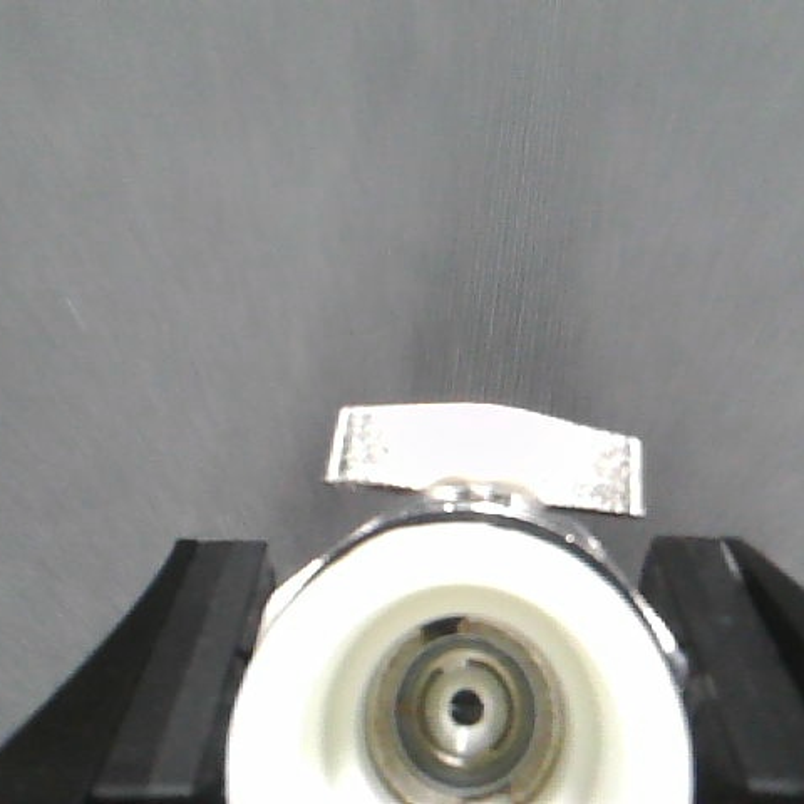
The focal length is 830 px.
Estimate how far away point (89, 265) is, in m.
0.275
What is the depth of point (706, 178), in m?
0.286
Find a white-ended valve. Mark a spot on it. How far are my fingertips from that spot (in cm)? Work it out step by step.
Where the fingertips would meet: at (456, 581), depth: about 12.0 cm
White-ended valve: at (466, 654), depth: about 10.4 cm
Ahead = object depth - fingertip depth = 10.4 - 12.0 = -1.6 cm
Right of the fingertips: about 0.1 cm
Down from the fingertips: about 0.5 cm
Total distance = sqrt(ahead^2 + right^2 + down^2) = sqrt((-1.6)^2 + 0.1^2 + 0.5^2) = 1.7 cm
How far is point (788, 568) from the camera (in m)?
0.251
